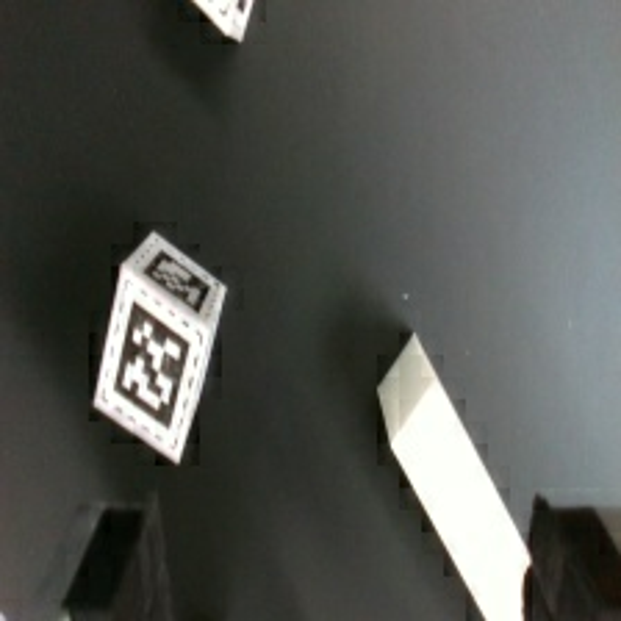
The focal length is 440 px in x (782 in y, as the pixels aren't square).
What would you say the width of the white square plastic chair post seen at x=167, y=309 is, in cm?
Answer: 3.3 centimeters wide.
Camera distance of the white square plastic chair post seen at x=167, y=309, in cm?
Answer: 14.6 centimeters.
